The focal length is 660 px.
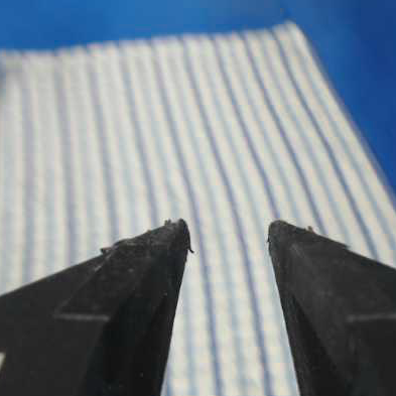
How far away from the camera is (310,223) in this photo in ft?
1.306

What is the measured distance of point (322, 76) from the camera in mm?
483

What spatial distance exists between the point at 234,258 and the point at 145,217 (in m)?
0.062

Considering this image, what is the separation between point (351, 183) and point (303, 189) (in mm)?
31

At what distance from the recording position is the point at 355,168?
42.3cm

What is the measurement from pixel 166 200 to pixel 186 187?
0.053 feet

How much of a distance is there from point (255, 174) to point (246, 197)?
0.019 metres

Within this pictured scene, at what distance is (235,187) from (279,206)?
31 mm

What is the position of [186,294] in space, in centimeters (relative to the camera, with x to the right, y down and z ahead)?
(-0.7, 5.5, 37.4)

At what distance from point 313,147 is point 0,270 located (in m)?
0.213

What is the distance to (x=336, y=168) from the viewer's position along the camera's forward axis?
0.424m

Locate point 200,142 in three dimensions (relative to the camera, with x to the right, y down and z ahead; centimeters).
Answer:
(0.1, -3.7, 44.1)

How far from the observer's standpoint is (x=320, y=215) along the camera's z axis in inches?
15.78

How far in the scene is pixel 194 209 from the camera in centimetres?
40.9

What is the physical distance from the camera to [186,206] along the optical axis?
1.345 feet

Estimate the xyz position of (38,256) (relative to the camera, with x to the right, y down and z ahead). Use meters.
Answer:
(-0.094, 0.034, 0.390)

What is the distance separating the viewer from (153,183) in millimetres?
422

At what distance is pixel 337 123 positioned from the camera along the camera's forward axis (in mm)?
451
